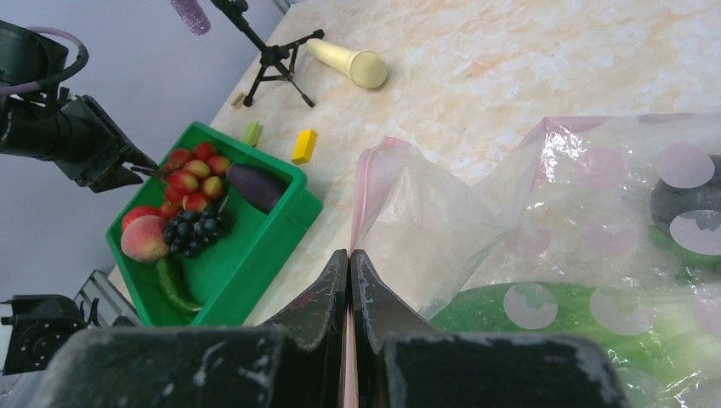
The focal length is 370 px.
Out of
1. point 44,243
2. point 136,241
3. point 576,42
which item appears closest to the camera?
point 576,42

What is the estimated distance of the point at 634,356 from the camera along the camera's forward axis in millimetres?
206

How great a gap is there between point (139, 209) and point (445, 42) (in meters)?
0.535

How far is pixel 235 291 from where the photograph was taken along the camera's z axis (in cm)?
39.0

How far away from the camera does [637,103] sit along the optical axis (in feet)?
0.990

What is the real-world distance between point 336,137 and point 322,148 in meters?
0.024

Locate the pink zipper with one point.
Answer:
(364, 188)

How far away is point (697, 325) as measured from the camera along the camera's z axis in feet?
0.656

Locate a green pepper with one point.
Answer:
(170, 285)

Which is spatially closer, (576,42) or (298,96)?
(576,42)

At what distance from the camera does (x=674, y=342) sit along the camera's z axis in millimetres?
200

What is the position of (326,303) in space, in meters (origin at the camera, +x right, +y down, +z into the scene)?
(-0.008, 0.024, 0.090)

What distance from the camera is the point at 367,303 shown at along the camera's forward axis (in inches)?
3.57

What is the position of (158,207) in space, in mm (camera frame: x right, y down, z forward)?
(-354, 2, 640)

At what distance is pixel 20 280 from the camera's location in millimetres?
632

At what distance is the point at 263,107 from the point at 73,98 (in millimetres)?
288

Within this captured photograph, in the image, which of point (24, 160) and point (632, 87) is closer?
point (632, 87)

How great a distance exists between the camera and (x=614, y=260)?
249mm

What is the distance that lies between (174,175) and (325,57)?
0.294 m

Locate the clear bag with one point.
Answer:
(443, 230)
